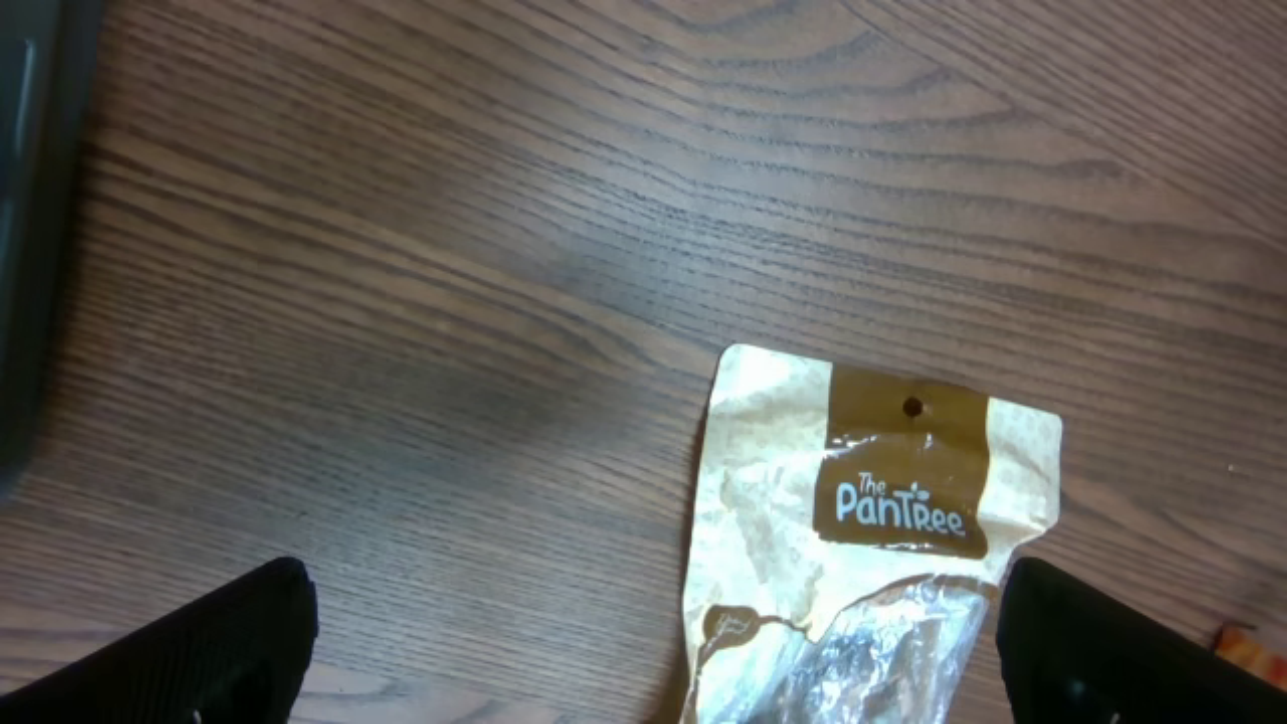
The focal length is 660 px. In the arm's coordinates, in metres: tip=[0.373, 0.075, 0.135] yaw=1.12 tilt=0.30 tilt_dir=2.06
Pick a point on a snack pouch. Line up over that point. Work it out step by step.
Snack pouch: pixel (877, 475)
Spot straight below the gripper: (568, 374)
Error right in the picture ≈ 0.119 m
Error up in the picture ≈ -0.042 m
Picture right, in the arm's axes = (cos(yaw), sin(yaw)) = (cos(1.12), sin(1.12)) = (0.436, 0.900)
Picture up, in the arm's axes = (-sin(yaw), cos(yaw)) = (-0.900, 0.436)
Move = error right × picture right + error up × picture up = 0.119 × (0.436, 0.900) + (-0.042) × (-0.900, 0.436) = (0.090, 0.089) m
Target = tip + move = (0.373, 0.075) + (0.090, 0.089) = (0.463, 0.164) m
Length of the move = √(0.090² + 0.089²) = 0.127 m
Lined up before moving (within 0.02 m)? 0.127 ≥ 0.02, so no
